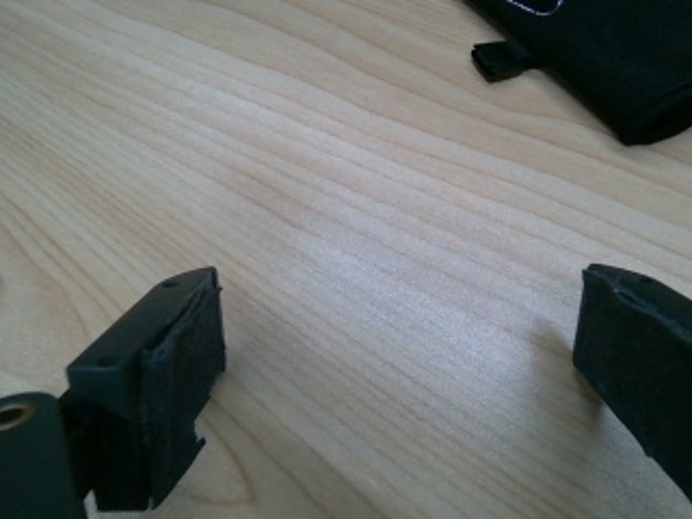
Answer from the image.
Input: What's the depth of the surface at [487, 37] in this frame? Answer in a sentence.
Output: The z-distance from the camera to the surface at [487, 37] is 156 mm.
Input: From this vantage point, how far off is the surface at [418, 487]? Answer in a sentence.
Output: Along the camera's viewing axis, the surface at [418, 487] is 91 mm out.
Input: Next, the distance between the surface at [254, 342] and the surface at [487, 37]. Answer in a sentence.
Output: As the crow flies, the surface at [254, 342] to the surface at [487, 37] is 126 mm.
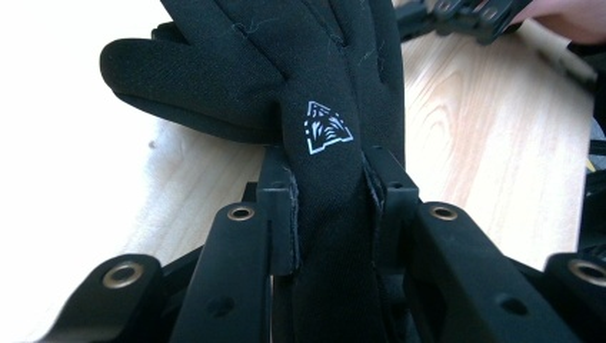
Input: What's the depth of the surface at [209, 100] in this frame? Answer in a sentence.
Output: The z-distance from the camera to the surface at [209, 100] is 101 mm.
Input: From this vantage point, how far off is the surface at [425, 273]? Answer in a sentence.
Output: Along the camera's viewing axis, the surface at [425, 273] is 73 mm out.
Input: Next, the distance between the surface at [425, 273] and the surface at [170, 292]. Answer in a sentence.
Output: As the crow flies, the surface at [425, 273] to the surface at [170, 292] is 58 mm.
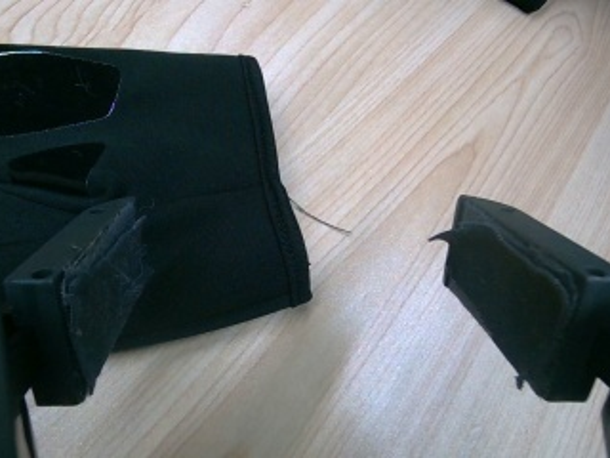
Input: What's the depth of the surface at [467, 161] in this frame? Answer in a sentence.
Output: The z-distance from the camera to the surface at [467, 161] is 171 mm.
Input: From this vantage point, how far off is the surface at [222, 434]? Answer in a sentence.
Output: Along the camera's viewing axis, the surface at [222, 434] is 111 mm out.
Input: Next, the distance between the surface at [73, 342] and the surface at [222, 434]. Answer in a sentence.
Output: As the crow flies, the surface at [73, 342] to the surface at [222, 434] is 61 mm.
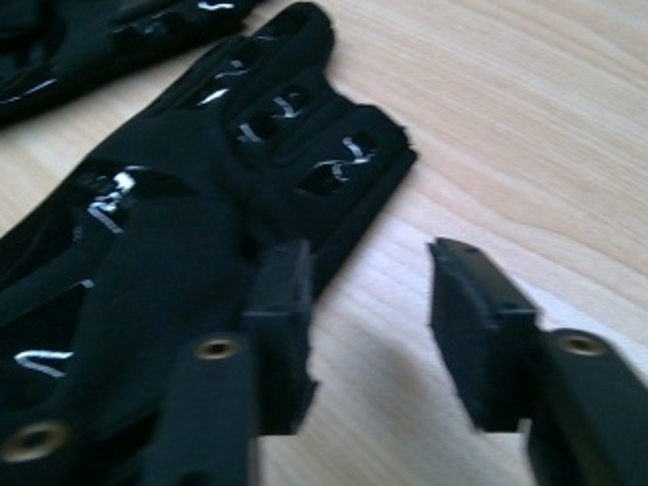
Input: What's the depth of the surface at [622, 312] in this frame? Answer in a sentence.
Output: The z-distance from the camera to the surface at [622, 312] is 129 mm.
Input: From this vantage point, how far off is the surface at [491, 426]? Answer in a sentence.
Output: Along the camera's viewing axis, the surface at [491, 426] is 73 mm out.
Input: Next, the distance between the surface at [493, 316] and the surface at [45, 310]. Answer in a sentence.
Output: As the crow flies, the surface at [493, 316] to the surface at [45, 310] is 93 mm.
